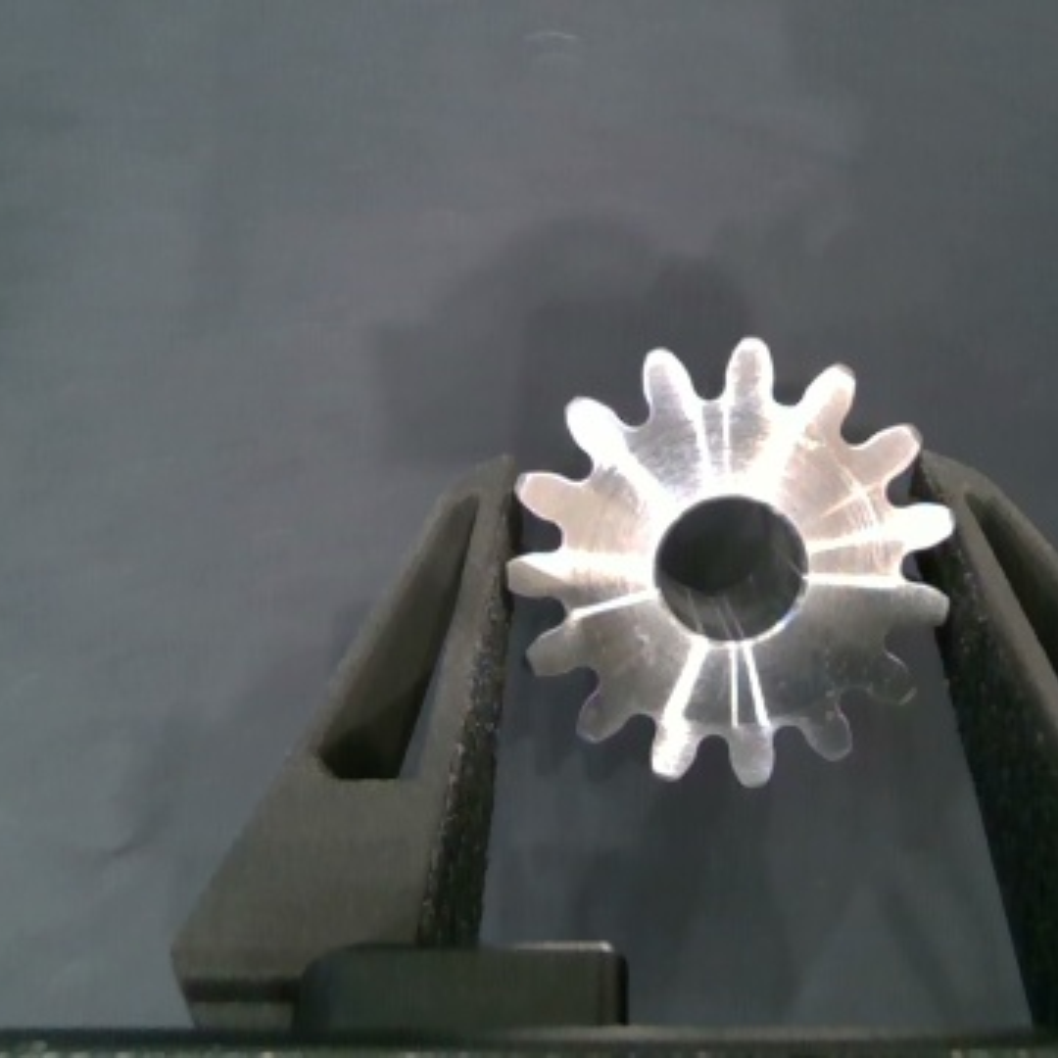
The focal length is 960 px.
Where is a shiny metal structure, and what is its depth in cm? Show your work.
Location: (792, 618)
Opposite edges: (713, 735), (754, 340)
Size in pixels = sqrt((754 - 713)**2 + (735 - 340)**2) = 397 px
Actual size ~ 4.2 cm
Depth = focal length * actual size / size in pixels = 960 * 4.2 / 397 = 10.2 cm
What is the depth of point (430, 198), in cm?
15.1
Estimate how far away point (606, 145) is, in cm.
15.1
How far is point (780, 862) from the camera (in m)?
0.175
